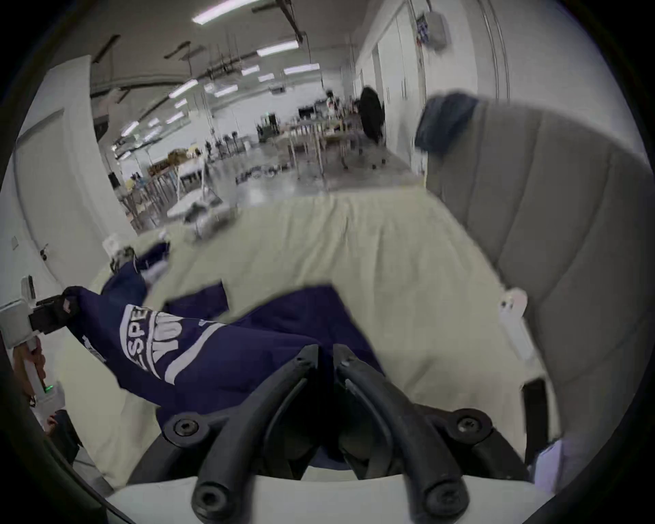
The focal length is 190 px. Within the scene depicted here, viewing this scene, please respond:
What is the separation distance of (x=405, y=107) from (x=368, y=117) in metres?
0.55

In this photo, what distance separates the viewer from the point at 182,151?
3.47 metres

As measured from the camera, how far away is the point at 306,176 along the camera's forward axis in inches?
95.16

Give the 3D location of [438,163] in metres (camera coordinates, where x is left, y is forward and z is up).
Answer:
(-0.367, 0.522, 0.330)

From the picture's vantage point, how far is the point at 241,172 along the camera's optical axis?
333.1cm

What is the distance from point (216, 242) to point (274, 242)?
0.732 ft

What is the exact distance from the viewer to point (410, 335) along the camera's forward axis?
0.27m

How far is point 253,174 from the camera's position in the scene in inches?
118.64

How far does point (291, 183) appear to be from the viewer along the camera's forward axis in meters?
2.29

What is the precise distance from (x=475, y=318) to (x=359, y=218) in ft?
1.27

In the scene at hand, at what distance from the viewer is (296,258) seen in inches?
17.33

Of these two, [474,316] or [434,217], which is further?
[434,217]

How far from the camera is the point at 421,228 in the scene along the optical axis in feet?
1.53

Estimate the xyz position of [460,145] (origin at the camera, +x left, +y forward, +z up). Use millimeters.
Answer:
(-352, 374, 310)

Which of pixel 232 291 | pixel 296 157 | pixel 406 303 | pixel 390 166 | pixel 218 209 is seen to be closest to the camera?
pixel 406 303

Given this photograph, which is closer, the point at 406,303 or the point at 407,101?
the point at 406,303

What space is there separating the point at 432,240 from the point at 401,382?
0.34 m

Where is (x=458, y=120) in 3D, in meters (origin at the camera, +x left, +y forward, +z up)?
(-0.337, 0.334, 0.365)

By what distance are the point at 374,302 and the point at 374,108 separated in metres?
2.61

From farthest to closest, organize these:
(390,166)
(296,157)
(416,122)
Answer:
(296,157), (390,166), (416,122)

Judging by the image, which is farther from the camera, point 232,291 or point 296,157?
point 296,157

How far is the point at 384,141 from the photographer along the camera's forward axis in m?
3.27

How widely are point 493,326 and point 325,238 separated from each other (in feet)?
1.36
